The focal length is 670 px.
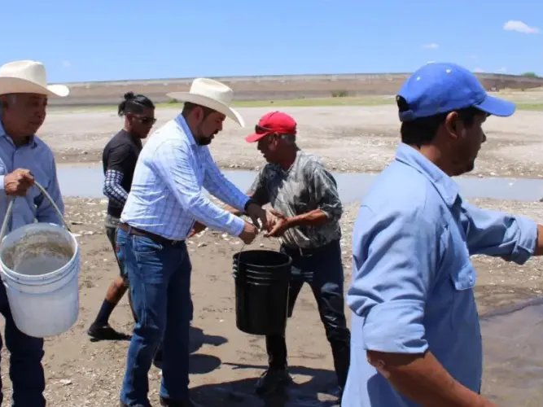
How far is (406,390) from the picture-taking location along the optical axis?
5.96ft

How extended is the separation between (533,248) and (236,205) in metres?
2.50

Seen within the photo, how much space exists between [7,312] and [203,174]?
62.7 inches

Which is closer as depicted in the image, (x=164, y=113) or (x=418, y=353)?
(x=418, y=353)

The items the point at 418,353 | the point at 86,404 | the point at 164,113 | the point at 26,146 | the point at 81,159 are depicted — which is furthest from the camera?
the point at 164,113

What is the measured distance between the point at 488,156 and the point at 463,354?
17539mm

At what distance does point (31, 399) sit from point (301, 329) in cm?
294

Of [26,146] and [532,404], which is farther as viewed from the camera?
[532,404]

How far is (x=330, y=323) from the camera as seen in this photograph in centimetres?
464

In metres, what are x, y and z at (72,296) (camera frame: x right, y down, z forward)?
(-1.04, 0.49, 3.46)

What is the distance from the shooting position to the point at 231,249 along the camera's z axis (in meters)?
8.72

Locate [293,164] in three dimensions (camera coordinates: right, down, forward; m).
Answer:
(0.16, -0.28, 4.81)

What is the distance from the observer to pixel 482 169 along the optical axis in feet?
54.3

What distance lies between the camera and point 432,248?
1.85 m

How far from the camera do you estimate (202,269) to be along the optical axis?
7.97m

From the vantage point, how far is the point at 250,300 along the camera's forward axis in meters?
4.52

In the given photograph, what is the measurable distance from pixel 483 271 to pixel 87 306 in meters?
4.50

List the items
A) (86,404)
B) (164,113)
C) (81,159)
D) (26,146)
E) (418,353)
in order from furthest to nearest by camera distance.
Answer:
1. (164,113)
2. (81,159)
3. (86,404)
4. (26,146)
5. (418,353)

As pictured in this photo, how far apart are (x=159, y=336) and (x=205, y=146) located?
1266mm

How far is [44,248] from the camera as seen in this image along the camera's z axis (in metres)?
3.59

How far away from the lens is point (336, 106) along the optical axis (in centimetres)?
4128

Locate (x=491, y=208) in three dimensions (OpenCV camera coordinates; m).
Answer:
(3.53, 0.09, 10.92)
